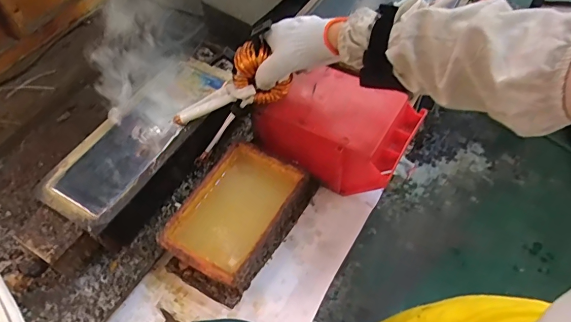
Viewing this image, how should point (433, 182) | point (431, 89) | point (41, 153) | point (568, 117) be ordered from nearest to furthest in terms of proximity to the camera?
point (568, 117) → point (431, 89) → point (41, 153) → point (433, 182)

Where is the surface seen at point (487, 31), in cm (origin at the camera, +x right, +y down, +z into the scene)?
(17.2, -11.0, 33.8)

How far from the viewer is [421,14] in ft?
1.26

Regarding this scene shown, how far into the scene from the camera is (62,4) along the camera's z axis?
962mm

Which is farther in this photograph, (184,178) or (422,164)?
(422,164)

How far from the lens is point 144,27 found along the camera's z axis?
694 mm

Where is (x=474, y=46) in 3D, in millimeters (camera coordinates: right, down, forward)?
(166, -100, 349)

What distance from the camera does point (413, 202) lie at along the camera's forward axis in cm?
162.0

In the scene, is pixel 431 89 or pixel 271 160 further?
pixel 271 160

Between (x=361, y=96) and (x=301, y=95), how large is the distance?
0.302ft

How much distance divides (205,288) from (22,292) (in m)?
0.26

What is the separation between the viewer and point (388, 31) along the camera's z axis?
43.6 cm

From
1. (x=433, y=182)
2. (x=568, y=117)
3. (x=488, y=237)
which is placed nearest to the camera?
(x=568, y=117)

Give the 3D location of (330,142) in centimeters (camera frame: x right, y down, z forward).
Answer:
(6.5, -2.6, 57.0)

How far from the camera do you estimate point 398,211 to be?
1581mm

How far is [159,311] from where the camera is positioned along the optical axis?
0.54 m

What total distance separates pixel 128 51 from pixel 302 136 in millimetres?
339

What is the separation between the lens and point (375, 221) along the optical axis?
1514mm

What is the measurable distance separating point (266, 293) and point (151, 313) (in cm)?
16.0

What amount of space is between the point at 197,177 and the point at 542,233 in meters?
1.36

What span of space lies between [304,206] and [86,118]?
0.46 metres

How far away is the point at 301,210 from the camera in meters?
0.62

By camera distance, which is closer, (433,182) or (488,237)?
(488,237)
